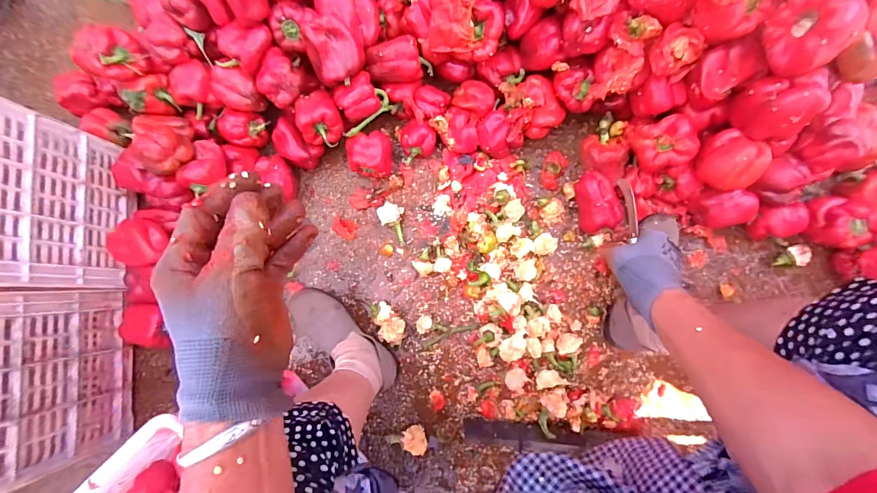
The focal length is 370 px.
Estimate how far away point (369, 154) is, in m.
0.69
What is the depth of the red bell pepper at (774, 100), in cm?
53.0
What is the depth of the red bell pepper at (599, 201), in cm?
67.5
